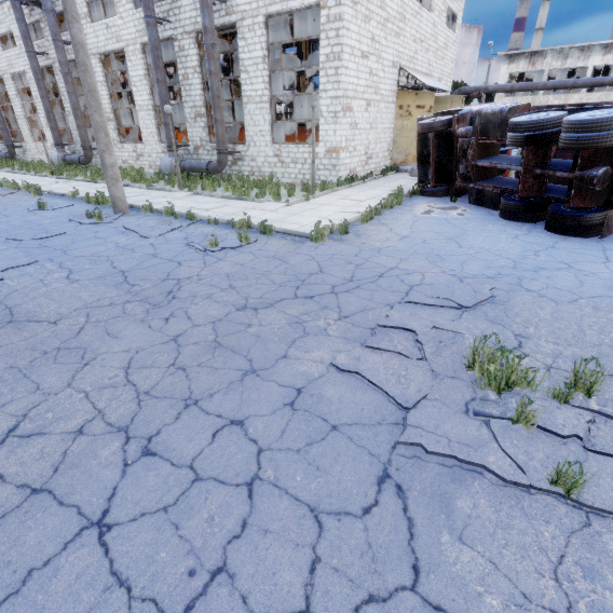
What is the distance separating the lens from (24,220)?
1107 centimetres

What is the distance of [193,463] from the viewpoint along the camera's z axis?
2940 mm

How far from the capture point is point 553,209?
893 cm

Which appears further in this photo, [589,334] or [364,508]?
[589,334]

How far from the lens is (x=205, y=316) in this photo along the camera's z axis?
524cm

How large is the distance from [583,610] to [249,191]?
1519cm

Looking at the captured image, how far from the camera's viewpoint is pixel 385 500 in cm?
265

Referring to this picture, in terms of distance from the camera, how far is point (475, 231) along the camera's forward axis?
9.26 meters

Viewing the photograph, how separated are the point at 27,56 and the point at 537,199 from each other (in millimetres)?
32771

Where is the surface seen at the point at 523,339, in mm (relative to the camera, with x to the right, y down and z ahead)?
(2866, 436, 4621)

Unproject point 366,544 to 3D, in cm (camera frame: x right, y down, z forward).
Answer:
(41, 163, 237)

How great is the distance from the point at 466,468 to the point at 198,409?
2.53 meters

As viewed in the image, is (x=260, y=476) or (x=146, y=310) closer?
(x=260, y=476)

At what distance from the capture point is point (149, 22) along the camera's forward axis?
17068mm

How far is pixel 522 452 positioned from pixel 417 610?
5.30 feet

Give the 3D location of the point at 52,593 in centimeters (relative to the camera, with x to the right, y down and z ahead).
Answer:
(-158, 178, 211)

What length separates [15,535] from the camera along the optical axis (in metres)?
2.41

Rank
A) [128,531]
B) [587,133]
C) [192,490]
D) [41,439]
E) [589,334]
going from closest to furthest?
[128,531], [192,490], [41,439], [589,334], [587,133]

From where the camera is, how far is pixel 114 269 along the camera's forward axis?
7.07 metres

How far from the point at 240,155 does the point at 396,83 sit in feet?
30.9

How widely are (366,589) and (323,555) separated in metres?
0.32

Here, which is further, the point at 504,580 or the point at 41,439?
the point at 41,439

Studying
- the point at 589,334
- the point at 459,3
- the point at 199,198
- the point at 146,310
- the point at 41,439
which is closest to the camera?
the point at 41,439
